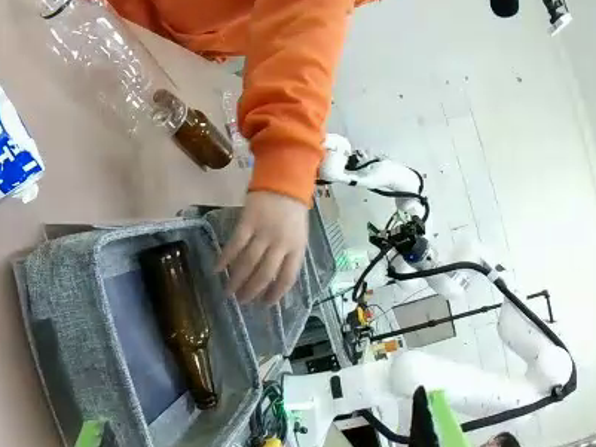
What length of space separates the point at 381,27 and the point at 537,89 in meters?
0.994

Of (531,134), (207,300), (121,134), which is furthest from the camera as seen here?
(531,134)

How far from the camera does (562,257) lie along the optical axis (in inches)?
121.12

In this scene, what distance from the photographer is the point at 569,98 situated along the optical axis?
2933 mm

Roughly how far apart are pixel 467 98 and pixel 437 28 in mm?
445

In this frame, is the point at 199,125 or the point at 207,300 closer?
the point at 207,300

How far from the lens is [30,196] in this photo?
36.3 cm

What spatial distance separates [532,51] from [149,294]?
3.122m

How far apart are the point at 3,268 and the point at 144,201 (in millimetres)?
185

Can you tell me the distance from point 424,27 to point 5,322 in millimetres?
3098

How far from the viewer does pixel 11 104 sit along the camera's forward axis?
0.334m

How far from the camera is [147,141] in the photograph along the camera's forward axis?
1.709 feet

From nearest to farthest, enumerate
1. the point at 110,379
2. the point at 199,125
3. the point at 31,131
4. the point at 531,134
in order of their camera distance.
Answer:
1. the point at 110,379
2. the point at 31,131
3. the point at 199,125
4. the point at 531,134

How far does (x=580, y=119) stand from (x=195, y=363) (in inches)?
123.41

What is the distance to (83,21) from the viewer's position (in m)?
0.459

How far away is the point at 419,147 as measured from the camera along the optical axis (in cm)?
312.1

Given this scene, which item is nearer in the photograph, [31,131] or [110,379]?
[110,379]

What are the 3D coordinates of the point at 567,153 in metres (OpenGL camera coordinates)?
(1.630, 0.447, -2.982)

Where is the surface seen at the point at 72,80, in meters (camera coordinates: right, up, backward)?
(-0.193, 0.129, -0.432)

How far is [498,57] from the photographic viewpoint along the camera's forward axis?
296.7 centimetres

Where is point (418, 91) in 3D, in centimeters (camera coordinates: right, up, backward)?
(71.4, 78.0, -306.9)

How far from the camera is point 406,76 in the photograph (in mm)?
3066

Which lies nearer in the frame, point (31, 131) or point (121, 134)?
point (31, 131)
